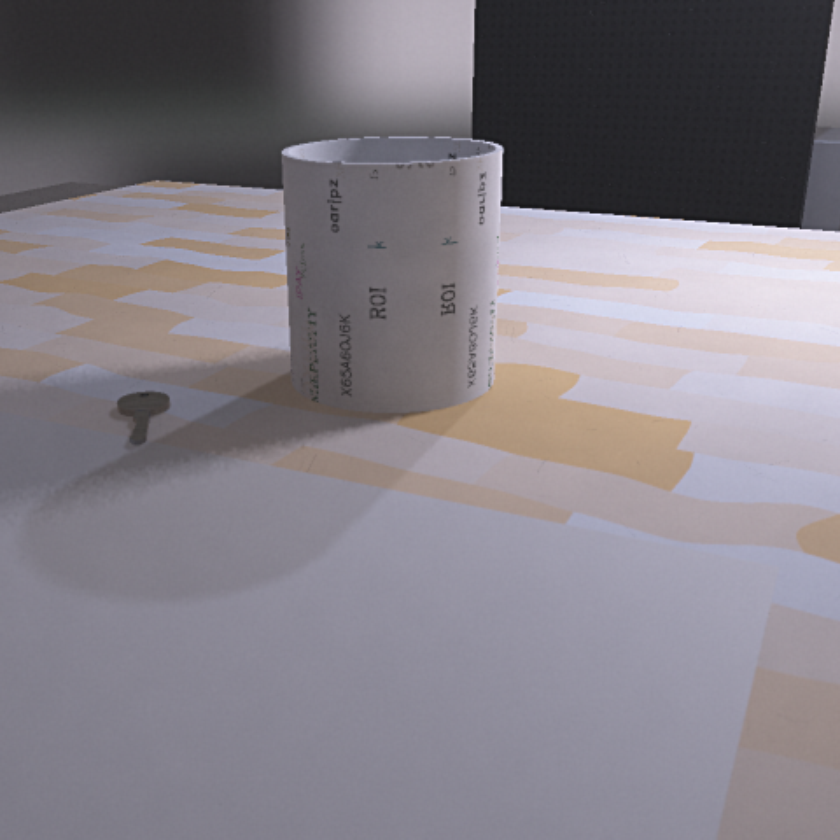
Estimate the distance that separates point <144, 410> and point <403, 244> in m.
0.119

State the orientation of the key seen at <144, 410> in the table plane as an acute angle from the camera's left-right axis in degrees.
70

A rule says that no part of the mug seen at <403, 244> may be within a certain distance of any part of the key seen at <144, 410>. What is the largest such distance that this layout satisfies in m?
0.052

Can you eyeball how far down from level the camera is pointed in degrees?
22

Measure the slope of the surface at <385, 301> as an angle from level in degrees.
90

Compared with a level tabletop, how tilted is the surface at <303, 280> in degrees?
90

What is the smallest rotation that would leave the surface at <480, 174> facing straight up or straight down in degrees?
90

